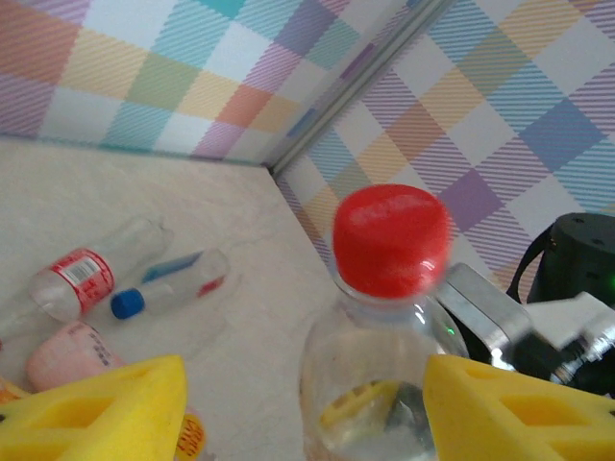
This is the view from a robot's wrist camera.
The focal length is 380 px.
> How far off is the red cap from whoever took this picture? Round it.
approx. 9 cm
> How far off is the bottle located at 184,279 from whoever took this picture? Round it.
approx. 47 cm
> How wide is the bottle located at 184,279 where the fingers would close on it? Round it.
approx. 6 cm
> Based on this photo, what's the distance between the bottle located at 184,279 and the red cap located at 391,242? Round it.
approx. 42 cm
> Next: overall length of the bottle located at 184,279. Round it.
approx. 16 cm
